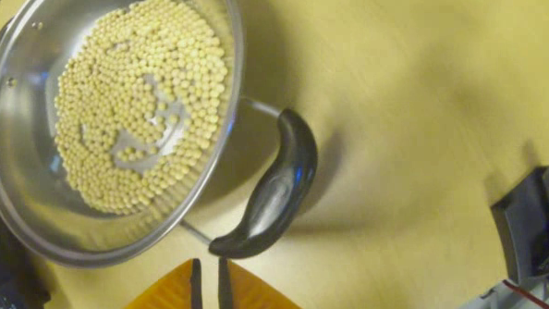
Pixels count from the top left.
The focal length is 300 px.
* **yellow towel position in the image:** not in view
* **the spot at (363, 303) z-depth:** 17.3 cm
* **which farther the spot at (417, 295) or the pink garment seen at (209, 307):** can't see any pink garment
